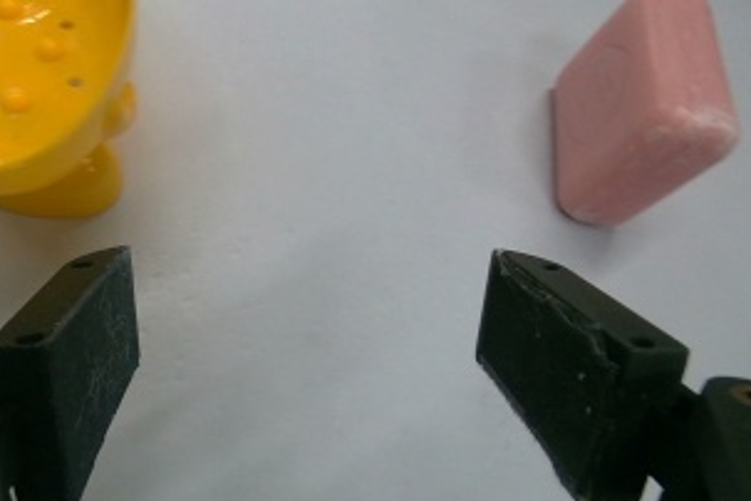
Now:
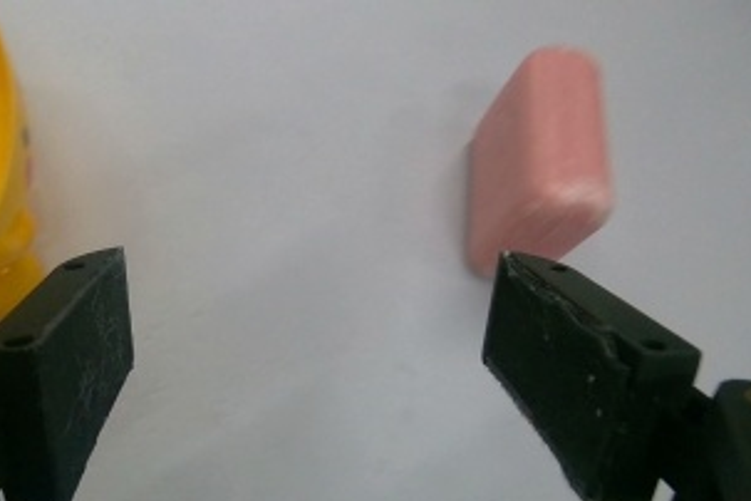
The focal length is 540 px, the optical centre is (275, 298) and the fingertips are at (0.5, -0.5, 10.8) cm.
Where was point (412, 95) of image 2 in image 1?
[493, 38]
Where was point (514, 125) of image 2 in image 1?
[623, 57]
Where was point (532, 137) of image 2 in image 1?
[651, 65]
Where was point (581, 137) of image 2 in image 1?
[704, 66]
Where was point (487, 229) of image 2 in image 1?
[584, 168]
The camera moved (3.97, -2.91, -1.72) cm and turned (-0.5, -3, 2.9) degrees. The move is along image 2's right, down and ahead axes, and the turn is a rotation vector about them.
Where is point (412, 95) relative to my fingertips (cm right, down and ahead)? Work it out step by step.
Same point in image 1: (493, 38)
Lens distortion: small
Corrected for the turn = (493, 38) rotated by (0.5, 3, -2.9) degrees = (514, 15)
Shift in x = 514 − 412 = 102 px
Pixels from centre = 514 − 275 = 239 px
Depth = (focal length × move right − pixels from centre × move ahead) / shift = (540 × 3.97 − 239 × (-1.72)) / 102 = (2143.8 − (-411.08)) / 102 = 2554.88 / 102 = 25.0 cm
Right of the camera = (x − centre x) × depth / focal length = (412 − 275) × 25.0 / 540 = 6.3 cm
Down from the camera = (y − centre y) × depth / focal length = (95 − 298) × 25.0 / 540 = -9.4 cm
From the fingertips = (right, down, depth) − fingertips = (6.3, -9.4, 25.0) − (0.5, -0.5, 10.8) = (5.8, -8.9, 14.2) cm
Is that point where the fingertips would close? no
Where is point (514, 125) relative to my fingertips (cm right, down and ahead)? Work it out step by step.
Same point in image 1: (623, 57)
Lens distortion: small
Corrected for the turn = (623, 57) rotated by (0.5, 3, -2.9) degrees = (653, 24)
Shift in x = 653 − 514 = 139 px
Pixels from centre = 653 − 275 = 378 px
Depth = (focal length × move right − pixels from centre × move ahead) / shift = (540 × 3.97 − 378 × (-1.72)) / 139 = (2143.8 − (-650.16)) / 139 = 2793.96 / 139 = 20.1 cm
Right of the camera = (x − centre x) × depth / focal length = (514 − 275) × 20.1 / 540 = 8.9 cm
Down from the camera = (y − centre y) × depth / focal length = (125 − 298) × 20.1 / 540 = -6.4 cm
From the fingertips = (right, down, depth) − fingertips = (8.9, -6.4, 20.1) − (0.5, -0.5, 10.8) = (8.4, -5.9, 9.3) cm
Is that point where the fingertips would close? no
